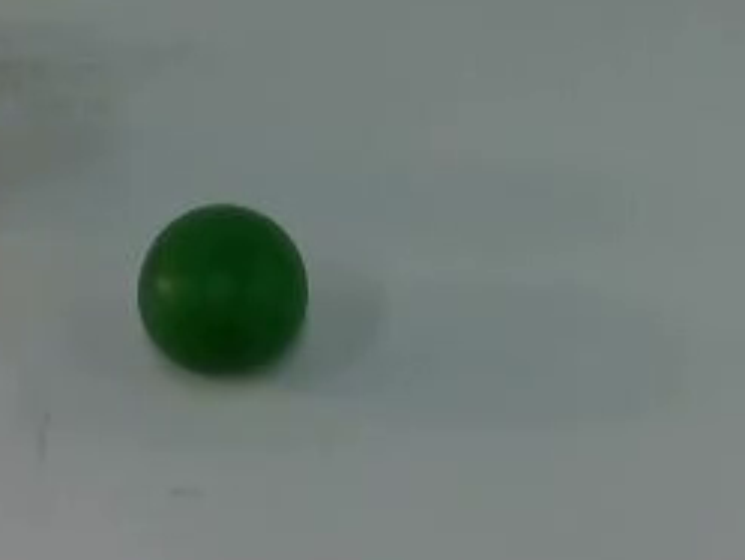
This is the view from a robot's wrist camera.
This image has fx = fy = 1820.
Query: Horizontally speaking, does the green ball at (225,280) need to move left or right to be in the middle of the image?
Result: right
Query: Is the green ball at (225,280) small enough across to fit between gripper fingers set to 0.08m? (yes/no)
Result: Yes.
